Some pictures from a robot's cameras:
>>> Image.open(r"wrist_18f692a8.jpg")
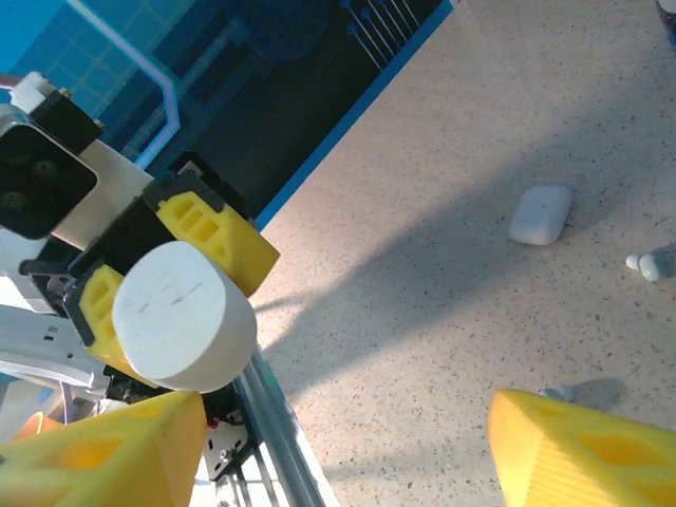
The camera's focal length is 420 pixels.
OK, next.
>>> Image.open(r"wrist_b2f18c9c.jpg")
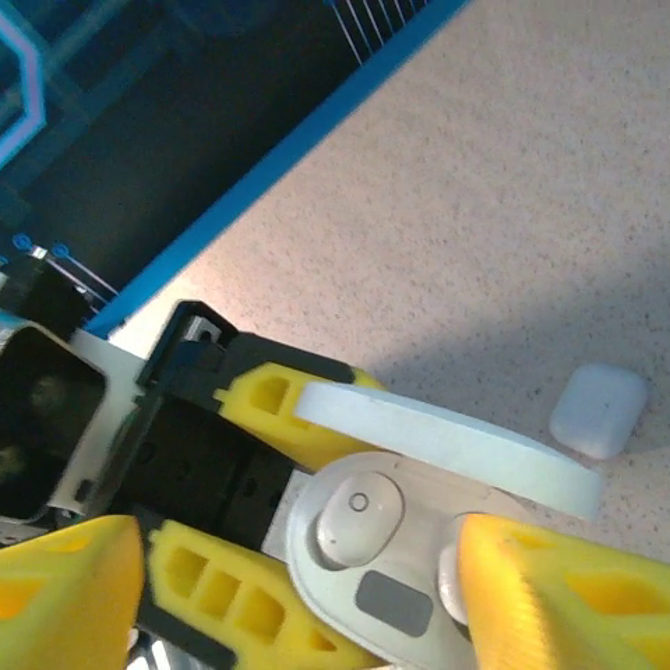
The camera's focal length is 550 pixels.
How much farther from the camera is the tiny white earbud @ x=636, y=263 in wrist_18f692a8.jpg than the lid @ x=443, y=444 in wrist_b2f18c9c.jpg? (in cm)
19 cm
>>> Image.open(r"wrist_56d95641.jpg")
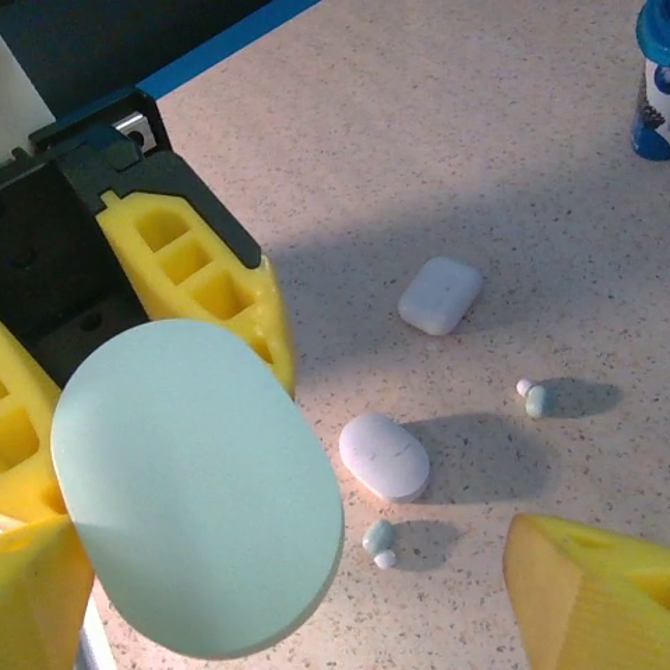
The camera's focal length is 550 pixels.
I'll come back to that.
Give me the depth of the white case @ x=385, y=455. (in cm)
32 cm
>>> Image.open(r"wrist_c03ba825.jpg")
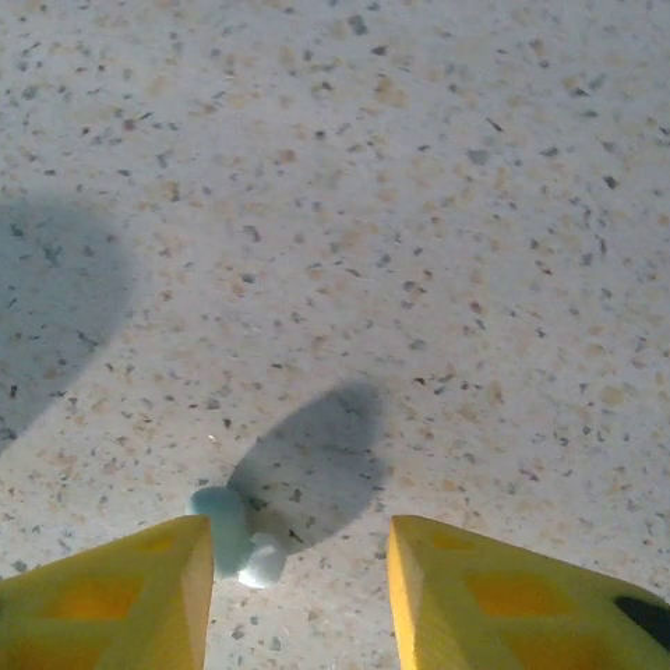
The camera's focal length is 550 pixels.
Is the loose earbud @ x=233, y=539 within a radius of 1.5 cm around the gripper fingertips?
No
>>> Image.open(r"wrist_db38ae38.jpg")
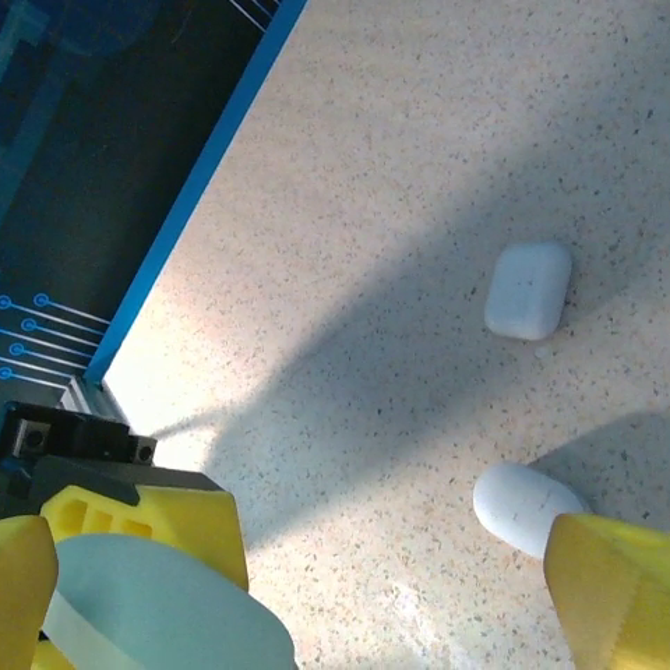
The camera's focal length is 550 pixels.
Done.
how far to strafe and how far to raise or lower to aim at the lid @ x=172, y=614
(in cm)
2 cm left, then 2 cm down
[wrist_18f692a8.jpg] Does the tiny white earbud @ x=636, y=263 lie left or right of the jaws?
Right
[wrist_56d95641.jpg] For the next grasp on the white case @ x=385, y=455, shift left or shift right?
Right
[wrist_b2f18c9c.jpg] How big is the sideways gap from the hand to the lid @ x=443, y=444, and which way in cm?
3 cm right
